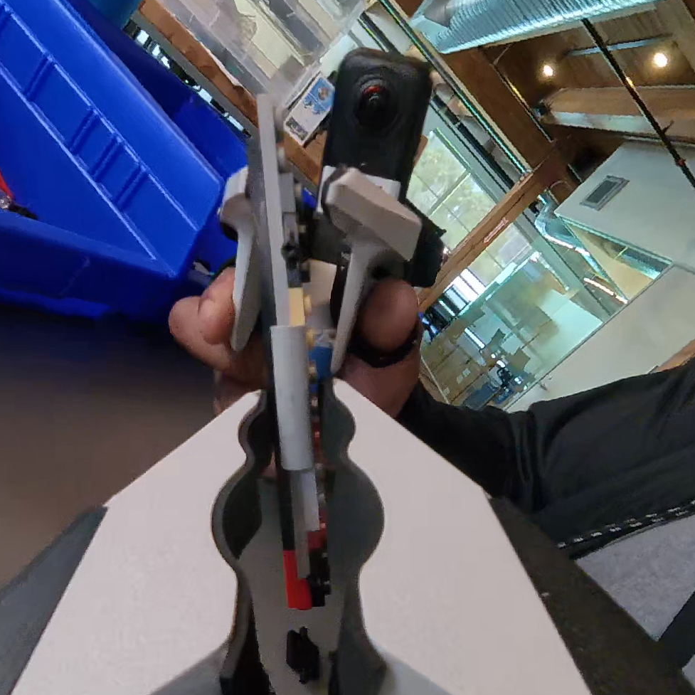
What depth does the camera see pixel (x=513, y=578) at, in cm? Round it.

Approximately 8 cm

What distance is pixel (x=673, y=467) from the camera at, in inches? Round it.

Approximately 14 in

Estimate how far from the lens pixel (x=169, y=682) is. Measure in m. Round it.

Approximately 0.06 m

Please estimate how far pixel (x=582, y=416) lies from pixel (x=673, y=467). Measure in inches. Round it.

Approximately 4 in

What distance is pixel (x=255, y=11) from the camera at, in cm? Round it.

Approximately 159 cm

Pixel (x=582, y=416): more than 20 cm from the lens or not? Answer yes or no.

Yes

